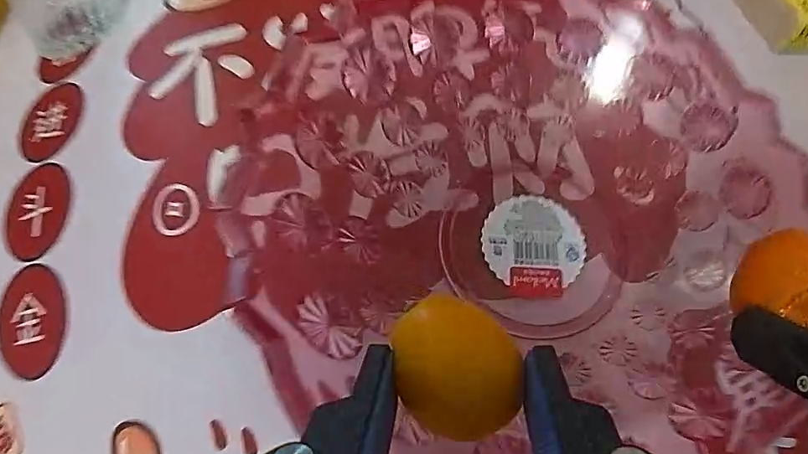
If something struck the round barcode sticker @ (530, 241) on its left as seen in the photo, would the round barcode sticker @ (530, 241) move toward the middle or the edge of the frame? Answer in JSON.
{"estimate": "the edge"}
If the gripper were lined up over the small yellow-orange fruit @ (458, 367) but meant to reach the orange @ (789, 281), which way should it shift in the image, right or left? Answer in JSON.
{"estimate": "right"}
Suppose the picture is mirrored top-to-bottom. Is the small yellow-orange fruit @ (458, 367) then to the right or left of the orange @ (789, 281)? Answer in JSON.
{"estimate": "left"}
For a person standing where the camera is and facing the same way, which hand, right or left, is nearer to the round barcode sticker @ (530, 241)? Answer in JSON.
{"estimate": "right"}
